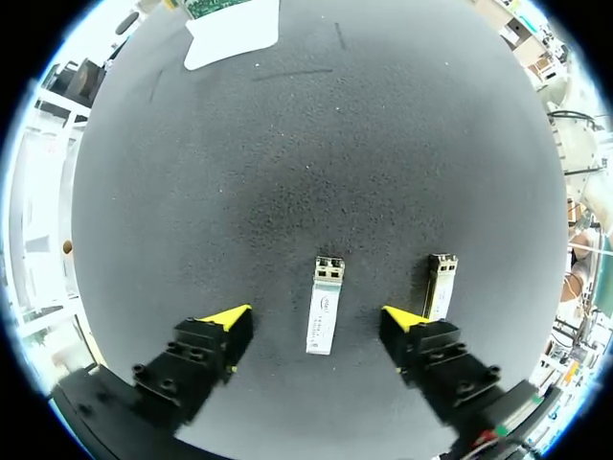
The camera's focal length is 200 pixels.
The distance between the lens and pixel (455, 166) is 10.3 cm.
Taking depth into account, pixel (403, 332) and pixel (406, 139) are 10.6 cm apart.
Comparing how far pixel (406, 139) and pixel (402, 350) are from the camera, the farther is pixel (406, 139).
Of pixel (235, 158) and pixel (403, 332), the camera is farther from pixel (235, 158).
